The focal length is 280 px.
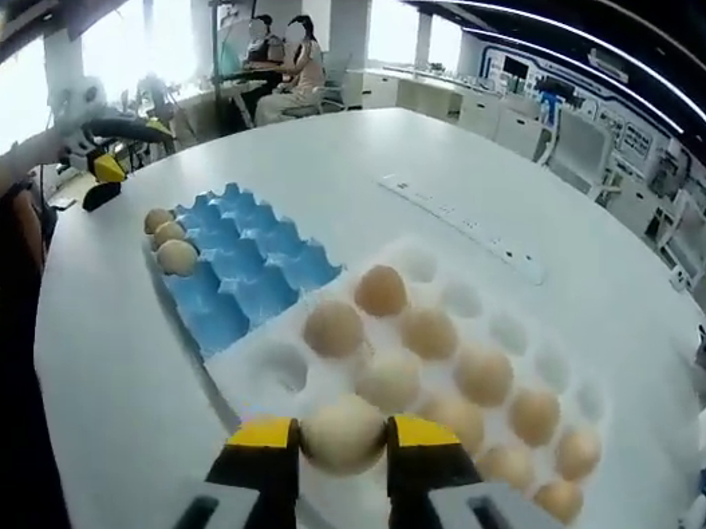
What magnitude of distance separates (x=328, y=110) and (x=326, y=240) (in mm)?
2105

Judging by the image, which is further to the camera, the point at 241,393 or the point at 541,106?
the point at 541,106

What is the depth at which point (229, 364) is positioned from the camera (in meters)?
0.17

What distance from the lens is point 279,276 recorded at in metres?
0.24

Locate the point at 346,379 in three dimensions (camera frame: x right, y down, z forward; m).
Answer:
(-0.004, 0.075, 0.173)

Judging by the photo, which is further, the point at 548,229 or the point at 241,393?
the point at 548,229

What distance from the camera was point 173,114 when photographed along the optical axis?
0.63m

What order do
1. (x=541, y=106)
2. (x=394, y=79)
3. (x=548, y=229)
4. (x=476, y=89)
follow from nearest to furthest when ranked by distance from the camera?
(x=548, y=229) → (x=541, y=106) → (x=394, y=79) → (x=476, y=89)

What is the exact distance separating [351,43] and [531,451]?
495.4 cm

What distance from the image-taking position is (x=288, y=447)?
0.248 feet

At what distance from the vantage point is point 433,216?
38.9cm

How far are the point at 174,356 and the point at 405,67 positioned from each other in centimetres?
655.2

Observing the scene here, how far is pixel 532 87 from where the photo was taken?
4.10 m

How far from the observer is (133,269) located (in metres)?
0.27

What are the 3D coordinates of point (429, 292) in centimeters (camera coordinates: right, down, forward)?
(6.5, 2.3, 23.4)

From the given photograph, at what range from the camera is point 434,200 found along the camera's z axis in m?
0.43

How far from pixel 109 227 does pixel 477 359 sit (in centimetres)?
53.5

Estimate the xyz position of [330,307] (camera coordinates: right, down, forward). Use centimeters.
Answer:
(-1.5, 2.9, 19.0)

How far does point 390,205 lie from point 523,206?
0.909 feet

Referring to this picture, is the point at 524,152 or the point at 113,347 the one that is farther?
the point at 524,152

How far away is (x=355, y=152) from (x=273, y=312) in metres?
0.44

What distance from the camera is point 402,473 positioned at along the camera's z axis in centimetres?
6.3

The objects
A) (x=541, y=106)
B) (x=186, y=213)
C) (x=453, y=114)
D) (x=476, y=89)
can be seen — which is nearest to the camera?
(x=186, y=213)
